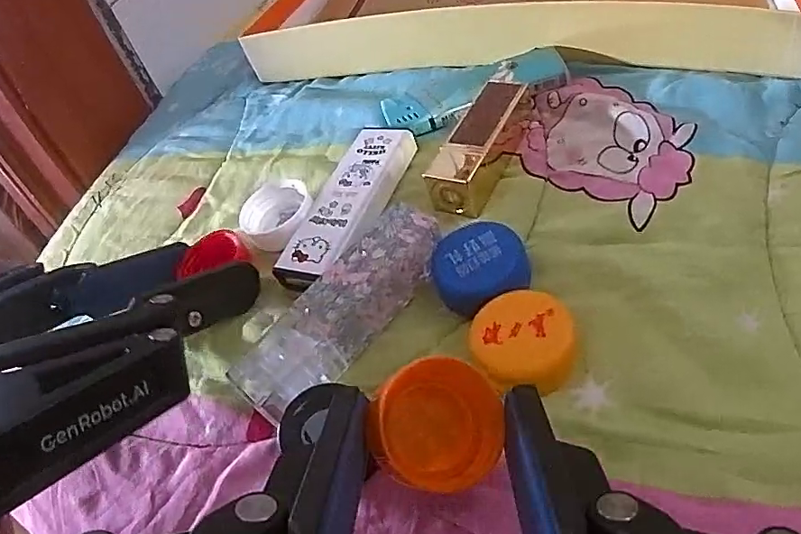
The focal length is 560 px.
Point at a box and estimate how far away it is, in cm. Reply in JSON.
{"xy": [377, 160], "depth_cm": 21.8}
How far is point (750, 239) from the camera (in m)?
0.162
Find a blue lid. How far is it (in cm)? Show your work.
Location: (482, 261)
Opposite edges: (436, 287), (522, 242)
Size in the image = √((522 - 436)² + (287 - 242)²) = 97 px
True size ≈ 3.0 cm
Depth = focal length · true size / size in the image = 560 · 3.0 / 97 = 17.3 cm
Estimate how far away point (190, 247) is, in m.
0.206
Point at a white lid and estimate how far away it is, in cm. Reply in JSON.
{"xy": [276, 208], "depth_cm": 22.3}
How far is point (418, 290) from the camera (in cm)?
18.3
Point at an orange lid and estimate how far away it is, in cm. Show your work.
Location: (437, 419)
Opposite edges: (436, 356), (436, 492)
Size in the image = 492 - 356 = 136 px
True size ≈ 3.0 cm
Depth = focal length · true size / size in the image = 560 · 3.0 / 136 = 12.4 cm
